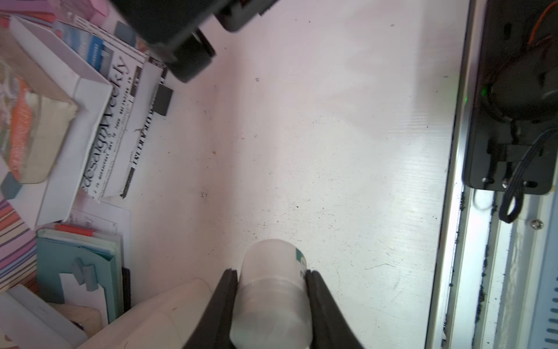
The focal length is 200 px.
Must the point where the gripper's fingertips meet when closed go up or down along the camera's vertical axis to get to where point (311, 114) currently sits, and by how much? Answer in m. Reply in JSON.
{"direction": "up", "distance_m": 0.123}

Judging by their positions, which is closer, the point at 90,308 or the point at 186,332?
the point at 186,332

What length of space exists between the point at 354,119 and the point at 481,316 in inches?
10.47

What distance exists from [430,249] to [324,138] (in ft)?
0.603

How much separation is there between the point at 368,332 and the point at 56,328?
51.5cm

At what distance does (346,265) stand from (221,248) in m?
0.196

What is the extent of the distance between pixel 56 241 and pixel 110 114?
0.301m

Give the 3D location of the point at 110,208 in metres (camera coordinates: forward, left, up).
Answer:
(0.388, 0.336, -0.069)

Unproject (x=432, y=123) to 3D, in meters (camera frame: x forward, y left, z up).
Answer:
(0.230, -0.180, 0.053)

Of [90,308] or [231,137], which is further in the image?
[90,308]

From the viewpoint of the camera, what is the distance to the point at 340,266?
27.2cm

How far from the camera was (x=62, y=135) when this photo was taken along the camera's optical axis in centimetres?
27.0

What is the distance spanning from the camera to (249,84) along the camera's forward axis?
290 millimetres

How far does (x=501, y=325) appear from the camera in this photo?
0.225 m

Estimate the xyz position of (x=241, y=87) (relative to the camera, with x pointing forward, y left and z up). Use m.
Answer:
(0.294, 0.058, 0.118)

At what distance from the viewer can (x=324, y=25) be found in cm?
25.6

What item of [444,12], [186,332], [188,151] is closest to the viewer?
[444,12]

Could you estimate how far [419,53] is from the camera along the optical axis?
0.229 m

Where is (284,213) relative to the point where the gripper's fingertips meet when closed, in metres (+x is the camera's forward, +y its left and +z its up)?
(0.194, -0.007, -0.007)

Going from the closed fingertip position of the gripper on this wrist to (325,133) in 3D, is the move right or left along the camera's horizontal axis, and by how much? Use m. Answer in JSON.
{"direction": "right", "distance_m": 0.062}

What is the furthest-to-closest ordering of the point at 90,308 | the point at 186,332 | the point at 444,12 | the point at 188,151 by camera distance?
the point at 90,308, the point at 188,151, the point at 186,332, the point at 444,12

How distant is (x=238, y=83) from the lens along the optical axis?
0.295 meters

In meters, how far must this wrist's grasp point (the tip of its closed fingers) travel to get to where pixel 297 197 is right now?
0.189

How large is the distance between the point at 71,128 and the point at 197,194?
0.193 meters

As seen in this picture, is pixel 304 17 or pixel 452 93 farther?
pixel 304 17

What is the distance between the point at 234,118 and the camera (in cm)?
30.0

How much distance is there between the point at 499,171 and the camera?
0.688 feet
